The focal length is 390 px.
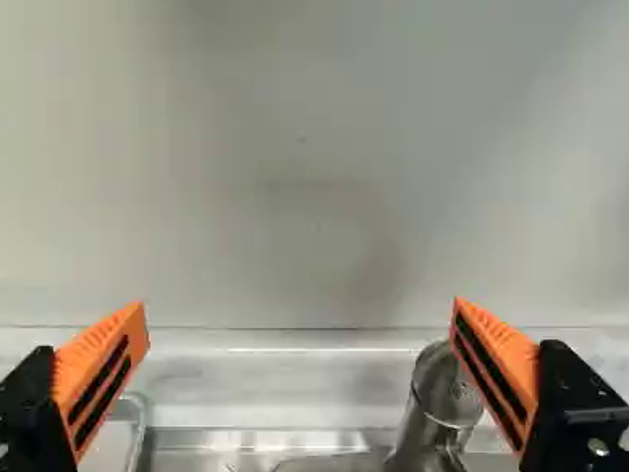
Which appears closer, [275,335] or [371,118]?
[371,118]

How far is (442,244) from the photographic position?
33.1cm

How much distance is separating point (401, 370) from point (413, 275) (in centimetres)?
10.9

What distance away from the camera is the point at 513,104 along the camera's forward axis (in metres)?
0.26

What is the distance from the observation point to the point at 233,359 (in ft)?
1.25

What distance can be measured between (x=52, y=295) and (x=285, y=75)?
297mm

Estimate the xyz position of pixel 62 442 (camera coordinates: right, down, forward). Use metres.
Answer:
(-0.077, 0.063, 0.116)

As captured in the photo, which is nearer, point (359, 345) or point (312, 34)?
point (312, 34)

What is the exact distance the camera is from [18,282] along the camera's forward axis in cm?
33.9

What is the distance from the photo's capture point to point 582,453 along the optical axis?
10.8 cm

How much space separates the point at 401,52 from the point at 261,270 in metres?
0.20

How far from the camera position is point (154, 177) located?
27.8cm

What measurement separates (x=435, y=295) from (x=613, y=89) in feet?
0.67

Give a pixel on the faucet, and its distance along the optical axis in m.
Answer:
[435, 408], 0.263 m

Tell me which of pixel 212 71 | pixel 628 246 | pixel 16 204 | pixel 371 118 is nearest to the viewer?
pixel 212 71

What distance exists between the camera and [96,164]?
27.0 cm

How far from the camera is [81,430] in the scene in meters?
0.13

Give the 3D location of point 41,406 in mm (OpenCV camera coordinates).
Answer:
(-78, 49, 108)
